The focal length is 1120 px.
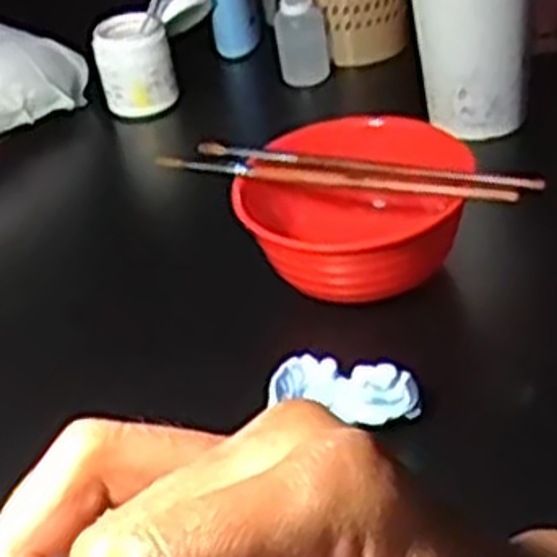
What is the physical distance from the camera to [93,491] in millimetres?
251

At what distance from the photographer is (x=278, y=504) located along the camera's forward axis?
219mm

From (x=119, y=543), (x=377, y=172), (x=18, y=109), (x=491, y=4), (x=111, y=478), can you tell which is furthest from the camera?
(x=18, y=109)

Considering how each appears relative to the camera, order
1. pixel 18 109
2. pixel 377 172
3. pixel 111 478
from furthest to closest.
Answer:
1. pixel 18 109
2. pixel 377 172
3. pixel 111 478

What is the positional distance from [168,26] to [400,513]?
53.5 centimetres

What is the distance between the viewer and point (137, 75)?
0.697 metres

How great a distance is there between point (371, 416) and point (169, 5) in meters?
0.357

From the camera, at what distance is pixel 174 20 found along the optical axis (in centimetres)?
70.9

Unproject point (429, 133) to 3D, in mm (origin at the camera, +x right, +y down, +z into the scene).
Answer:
(73, -70, 542)

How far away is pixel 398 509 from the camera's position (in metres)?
0.224

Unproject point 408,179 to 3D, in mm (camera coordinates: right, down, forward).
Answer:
(58, -44, 502)

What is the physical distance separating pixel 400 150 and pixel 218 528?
36.0cm

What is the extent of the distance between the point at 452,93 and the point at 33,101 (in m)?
0.252

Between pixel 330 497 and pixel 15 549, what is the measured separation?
0.072 meters

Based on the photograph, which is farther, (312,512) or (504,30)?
(504,30)

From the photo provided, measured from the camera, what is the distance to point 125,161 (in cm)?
73.8

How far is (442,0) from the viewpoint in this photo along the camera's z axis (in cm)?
58.3

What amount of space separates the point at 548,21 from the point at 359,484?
20.80 inches

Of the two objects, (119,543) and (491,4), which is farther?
(491,4)

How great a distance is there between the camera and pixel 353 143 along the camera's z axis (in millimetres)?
556

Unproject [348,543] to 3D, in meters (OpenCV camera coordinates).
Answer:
(0.014, 0.053, 0.220)

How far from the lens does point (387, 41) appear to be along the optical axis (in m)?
0.712

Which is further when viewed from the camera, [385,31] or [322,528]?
[385,31]
